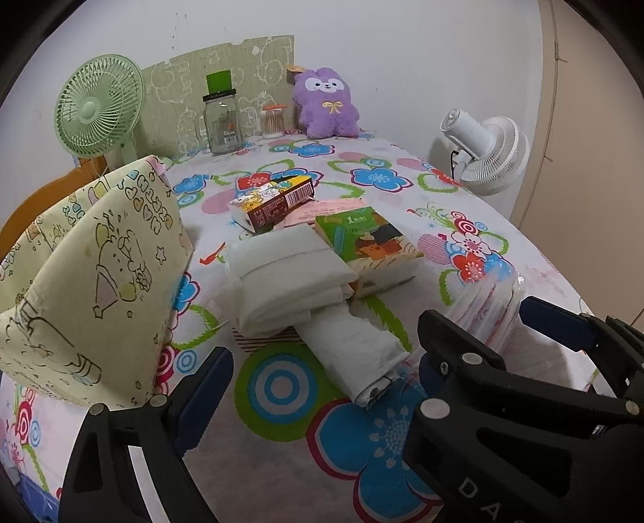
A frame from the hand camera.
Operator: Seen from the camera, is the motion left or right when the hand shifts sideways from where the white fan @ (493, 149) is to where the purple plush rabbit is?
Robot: left
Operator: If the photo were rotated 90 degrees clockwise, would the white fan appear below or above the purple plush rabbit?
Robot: below
